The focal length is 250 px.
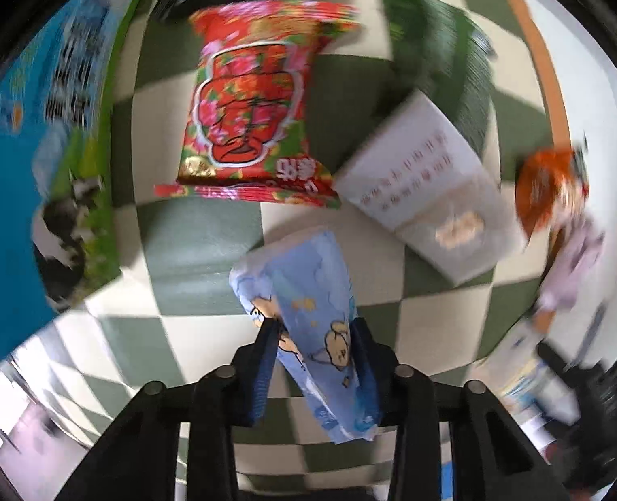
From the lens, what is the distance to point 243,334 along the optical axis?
13.4 centimetres

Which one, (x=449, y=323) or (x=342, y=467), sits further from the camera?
(x=342, y=467)

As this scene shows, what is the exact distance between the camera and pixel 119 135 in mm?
98

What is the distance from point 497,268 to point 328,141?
0.456ft

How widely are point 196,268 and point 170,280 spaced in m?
0.019

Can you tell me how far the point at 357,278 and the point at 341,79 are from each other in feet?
0.338

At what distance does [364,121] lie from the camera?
105 mm

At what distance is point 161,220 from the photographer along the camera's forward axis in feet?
0.373

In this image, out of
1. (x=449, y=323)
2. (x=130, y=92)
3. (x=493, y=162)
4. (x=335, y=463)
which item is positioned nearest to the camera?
(x=130, y=92)

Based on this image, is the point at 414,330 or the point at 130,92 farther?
the point at 414,330

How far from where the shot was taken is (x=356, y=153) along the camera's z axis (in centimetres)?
10.9

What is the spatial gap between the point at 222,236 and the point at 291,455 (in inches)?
7.78

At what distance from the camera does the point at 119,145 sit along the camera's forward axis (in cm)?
10.0

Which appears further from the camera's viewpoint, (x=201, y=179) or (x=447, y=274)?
(x=447, y=274)

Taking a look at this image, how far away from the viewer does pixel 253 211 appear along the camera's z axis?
0.119m

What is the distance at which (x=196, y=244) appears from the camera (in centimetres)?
12.0

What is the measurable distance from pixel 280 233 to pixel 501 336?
0.641 feet

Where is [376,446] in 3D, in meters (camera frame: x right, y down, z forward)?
(0.063, 0.184, 0.173)

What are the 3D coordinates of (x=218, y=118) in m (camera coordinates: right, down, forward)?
(-0.042, -0.063, 0.100)

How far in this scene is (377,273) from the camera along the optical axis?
5.10 inches

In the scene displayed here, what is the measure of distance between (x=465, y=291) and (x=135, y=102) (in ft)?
0.748

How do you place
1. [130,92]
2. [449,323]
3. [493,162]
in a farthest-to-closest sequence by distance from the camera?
[449,323]
[493,162]
[130,92]

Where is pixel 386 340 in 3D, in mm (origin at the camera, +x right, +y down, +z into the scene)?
(48, 55, 141)
